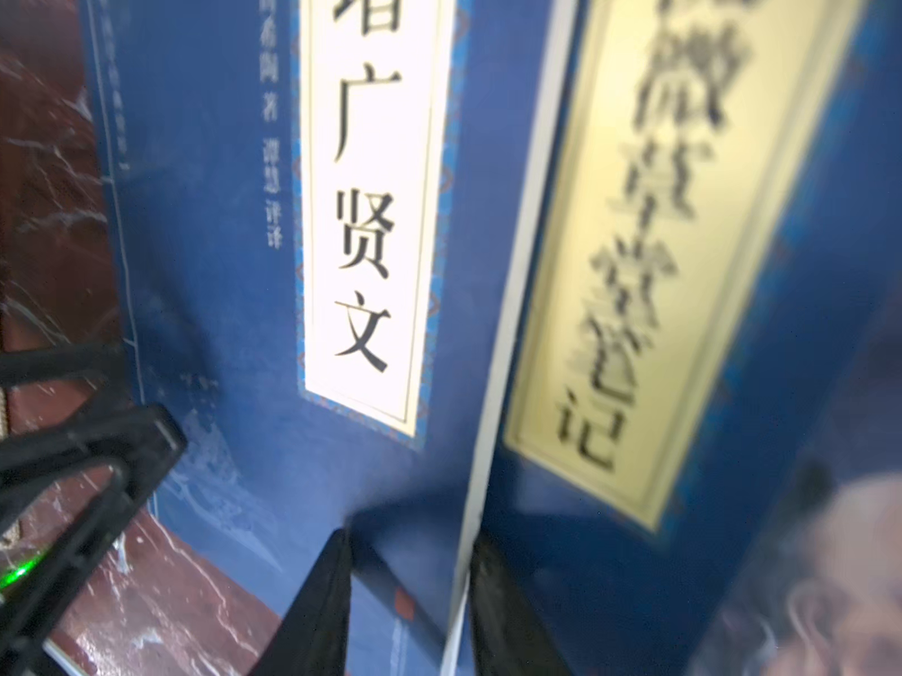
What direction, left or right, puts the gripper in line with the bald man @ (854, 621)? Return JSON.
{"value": "right"}
